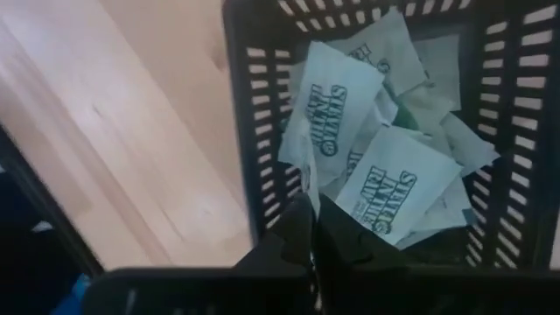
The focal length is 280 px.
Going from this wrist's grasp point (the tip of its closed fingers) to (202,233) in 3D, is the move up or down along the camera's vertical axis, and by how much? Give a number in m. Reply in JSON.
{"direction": "down", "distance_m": 0.041}

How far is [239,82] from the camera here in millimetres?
119

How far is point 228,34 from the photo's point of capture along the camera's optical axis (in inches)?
4.45

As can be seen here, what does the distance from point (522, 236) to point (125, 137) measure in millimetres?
246

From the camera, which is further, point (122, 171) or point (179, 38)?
point (122, 171)

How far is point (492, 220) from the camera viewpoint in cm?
12.2

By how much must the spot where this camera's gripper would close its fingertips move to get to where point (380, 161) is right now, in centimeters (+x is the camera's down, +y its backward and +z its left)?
(-1.7, -1.0, -3.2)

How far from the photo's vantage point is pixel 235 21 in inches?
4.41

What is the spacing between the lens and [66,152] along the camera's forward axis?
0.253 m

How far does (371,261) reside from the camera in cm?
5.8

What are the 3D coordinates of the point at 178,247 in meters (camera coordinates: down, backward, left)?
(0.076, -0.237, 0.084)

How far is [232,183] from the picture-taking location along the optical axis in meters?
0.200

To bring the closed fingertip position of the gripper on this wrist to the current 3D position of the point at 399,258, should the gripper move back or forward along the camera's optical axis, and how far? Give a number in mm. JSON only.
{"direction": "back", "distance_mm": 49}

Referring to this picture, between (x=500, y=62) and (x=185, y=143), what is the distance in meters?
0.183

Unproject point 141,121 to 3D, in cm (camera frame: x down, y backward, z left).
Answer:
(-2.7, -21.3, 10.3)

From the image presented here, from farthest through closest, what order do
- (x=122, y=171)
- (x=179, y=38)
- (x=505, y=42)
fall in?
(x=122, y=171)
(x=179, y=38)
(x=505, y=42)

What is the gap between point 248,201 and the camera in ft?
0.434

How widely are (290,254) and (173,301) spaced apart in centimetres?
2.9

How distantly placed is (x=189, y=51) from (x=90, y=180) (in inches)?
6.24

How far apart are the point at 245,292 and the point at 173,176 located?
0.197m

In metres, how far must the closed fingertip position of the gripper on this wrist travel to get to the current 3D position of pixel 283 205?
0.048

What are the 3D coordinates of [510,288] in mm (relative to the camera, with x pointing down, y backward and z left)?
(16, -35, -29)

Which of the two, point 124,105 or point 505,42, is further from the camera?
point 124,105

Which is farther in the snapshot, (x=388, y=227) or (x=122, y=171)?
(x=122, y=171)

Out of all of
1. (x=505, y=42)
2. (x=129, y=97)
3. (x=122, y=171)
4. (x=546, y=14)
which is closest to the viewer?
(x=546, y=14)

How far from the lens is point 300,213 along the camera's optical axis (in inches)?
3.28
